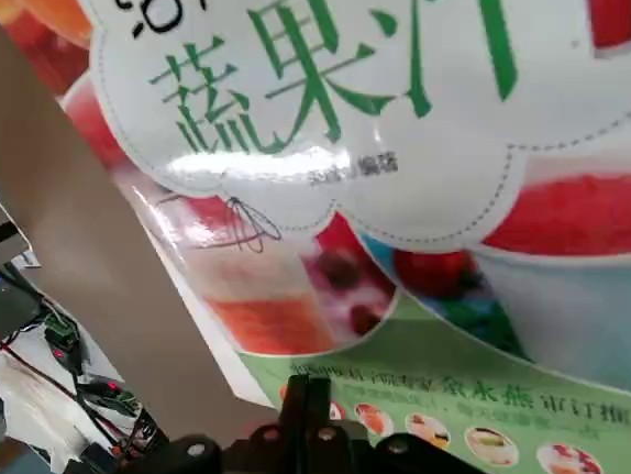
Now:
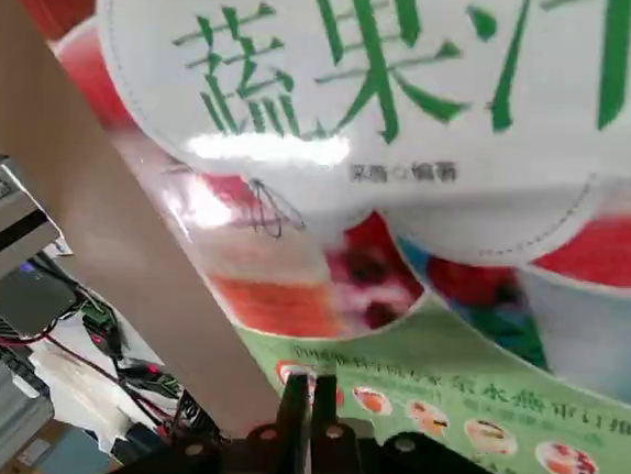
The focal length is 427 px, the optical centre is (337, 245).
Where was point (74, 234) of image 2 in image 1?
[42, 248]
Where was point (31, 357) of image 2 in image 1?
out of view
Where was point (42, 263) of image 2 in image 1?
[8, 274]
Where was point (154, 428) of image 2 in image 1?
[110, 448]
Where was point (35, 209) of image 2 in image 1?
[7, 221]
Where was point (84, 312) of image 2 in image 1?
[46, 325]
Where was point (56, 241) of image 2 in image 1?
[25, 253]
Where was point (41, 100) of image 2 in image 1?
[22, 122]
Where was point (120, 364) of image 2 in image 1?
[79, 380]
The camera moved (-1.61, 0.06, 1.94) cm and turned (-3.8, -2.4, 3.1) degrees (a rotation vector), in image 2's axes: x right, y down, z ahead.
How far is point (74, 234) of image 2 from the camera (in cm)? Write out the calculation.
In image 1: (42, 248)
Lens distortion: small
Without the rotation = (42, 248) rotated by (3.8, 2.4, -3.1) degrees = (67, 235)
Shift in x = 67 - 74 = -7 px, too small to triangulate
Depth by eye ≈ 30.6 cm
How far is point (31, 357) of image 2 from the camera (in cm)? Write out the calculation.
In image 1: out of view, so can't triangulate
Depth by eye ≈ 59.1 cm
